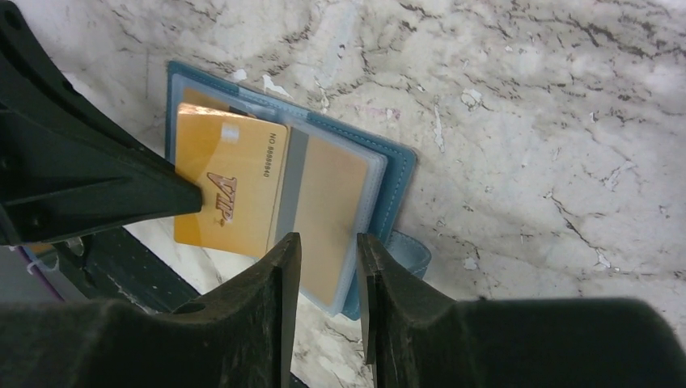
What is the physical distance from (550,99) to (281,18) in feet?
0.401

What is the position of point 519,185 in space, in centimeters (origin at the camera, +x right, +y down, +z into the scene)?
(7.0, -0.4, 14.0)

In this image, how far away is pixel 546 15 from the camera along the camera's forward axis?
11.9cm

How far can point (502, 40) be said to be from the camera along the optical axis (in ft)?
0.418

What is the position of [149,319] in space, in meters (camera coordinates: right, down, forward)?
(-0.021, 0.013, 0.037)

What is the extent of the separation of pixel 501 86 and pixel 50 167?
0.199m

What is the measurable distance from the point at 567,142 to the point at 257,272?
0.118 metres

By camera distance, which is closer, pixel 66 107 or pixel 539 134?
pixel 539 134

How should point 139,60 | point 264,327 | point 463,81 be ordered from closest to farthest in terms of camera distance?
point 264,327, point 463,81, point 139,60

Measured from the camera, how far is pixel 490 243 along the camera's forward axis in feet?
0.501

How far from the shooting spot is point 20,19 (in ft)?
0.518

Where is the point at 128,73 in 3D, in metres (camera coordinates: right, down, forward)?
(-0.143, -0.081, 0.228)

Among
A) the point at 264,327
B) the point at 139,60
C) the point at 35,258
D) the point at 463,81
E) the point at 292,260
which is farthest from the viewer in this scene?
the point at 35,258

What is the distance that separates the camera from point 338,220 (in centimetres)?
17.3

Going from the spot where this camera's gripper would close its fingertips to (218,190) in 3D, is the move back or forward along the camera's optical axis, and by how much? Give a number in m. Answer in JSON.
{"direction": "forward", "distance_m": 0.040}

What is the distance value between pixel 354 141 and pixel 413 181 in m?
0.033

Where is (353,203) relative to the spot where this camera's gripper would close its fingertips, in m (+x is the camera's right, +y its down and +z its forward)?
(0.011, -0.015, 0.017)

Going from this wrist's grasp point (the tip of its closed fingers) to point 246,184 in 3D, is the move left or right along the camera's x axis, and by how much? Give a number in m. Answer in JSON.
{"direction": "left", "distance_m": 0.046}

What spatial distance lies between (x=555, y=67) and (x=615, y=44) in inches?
0.69

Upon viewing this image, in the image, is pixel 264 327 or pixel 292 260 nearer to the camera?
pixel 264 327

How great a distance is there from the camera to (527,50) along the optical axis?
125mm

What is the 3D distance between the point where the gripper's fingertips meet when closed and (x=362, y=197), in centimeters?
2.7

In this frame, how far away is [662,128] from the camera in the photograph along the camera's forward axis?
0.114m

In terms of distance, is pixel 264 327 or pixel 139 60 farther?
pixel 139 60

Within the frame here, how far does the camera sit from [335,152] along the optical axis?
6.42 inches

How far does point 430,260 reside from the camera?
168 millimetres

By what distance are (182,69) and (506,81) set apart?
0.567 ft
